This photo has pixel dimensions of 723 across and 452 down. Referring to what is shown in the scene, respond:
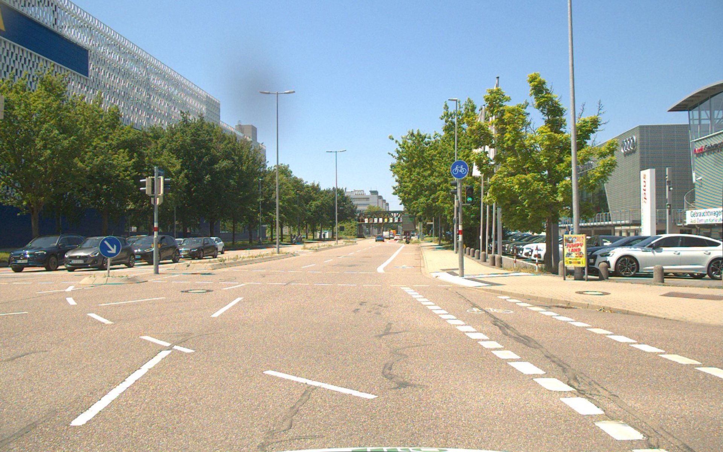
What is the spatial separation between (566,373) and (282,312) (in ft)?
20.5

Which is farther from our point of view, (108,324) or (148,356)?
(108,324)

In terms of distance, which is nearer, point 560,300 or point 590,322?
point 590,322

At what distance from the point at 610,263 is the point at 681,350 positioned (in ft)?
40.8

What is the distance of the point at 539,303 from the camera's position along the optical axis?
1303 cm

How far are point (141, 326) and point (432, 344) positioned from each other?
4.75 m

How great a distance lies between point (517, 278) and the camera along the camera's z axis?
18218 millimetres

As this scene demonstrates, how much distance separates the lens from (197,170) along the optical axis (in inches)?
2916

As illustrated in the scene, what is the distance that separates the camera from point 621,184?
67.0 meters

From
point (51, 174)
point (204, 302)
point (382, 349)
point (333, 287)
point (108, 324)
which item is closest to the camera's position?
point (382, 349)

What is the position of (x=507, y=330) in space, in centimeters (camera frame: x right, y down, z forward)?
(217, 159, 940)

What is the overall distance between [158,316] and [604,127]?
1606cm

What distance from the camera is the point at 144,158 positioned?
57.0 metres

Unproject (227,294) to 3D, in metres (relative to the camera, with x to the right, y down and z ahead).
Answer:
(-3.31, 1.64, 14.39)

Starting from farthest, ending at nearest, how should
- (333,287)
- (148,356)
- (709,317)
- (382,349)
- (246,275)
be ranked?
(246,275) → (333,287) → (709,317) → (382,349) → (148,356)

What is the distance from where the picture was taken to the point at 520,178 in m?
19.7

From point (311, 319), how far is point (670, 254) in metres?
13.9

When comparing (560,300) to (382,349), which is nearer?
(382,349)

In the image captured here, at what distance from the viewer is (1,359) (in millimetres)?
7086

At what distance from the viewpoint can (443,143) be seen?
53513 millimetres

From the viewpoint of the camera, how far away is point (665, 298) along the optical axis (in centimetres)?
1293

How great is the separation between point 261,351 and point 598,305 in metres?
7.62

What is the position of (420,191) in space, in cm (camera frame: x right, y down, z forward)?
(499, -279, 5742)
